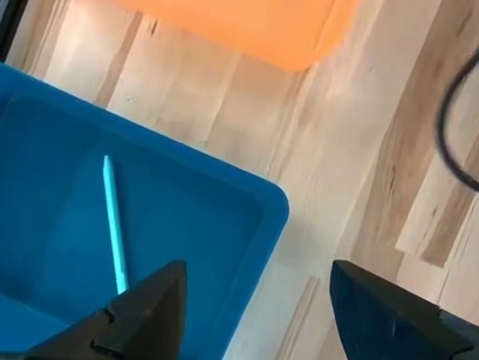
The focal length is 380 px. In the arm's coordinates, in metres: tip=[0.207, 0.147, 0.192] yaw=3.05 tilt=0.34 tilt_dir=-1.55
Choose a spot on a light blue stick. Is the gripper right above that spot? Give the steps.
Light blue stick: pixel (114, 222)
Spot straight below the gripper: (254, 235)
Gap right in the image ~ -0.114 m
Gap up in the image ~ 0.011 m
Image right, in the arm's axes = (cos(yaw), sin(yaw)) = (cos(3.05), sin(3.05)) = (-0.996, 0.091)
Image up, in the arm's axes = (-sin(yaw), cos(yaw)) = (-0.091, -0.996)
Move = gap right * image right + gap up * image up = -0.114 * (-0.996, 0.091) + 0.011 * (-0.091, -0.996) = (0.113, -0.021) m
Goal = tip + move = (0.207, 0.147) + (0.113, -0.021) = (0.320, 0.126) m
Distance to move = sqrt(0.113**2 + (-0.021)**2) = 0.115 m
Lined up (within 0.02 m)? 0.115 >= 0.02, so no
